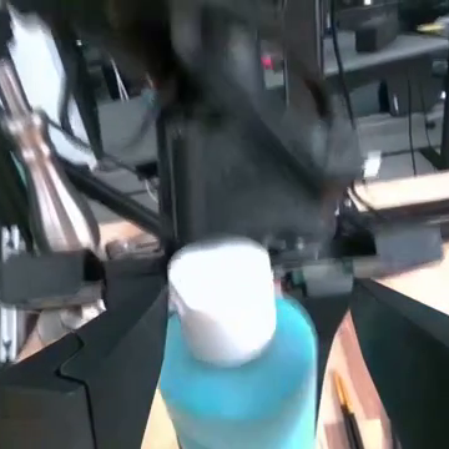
Query: Is the white cap at (x=218, y=270)'s width under 50 millimetres? (yes/no)
Result: yes
Query: Range to the white cap at (x=218, y=270), in mm?
Result: 106 millimetres
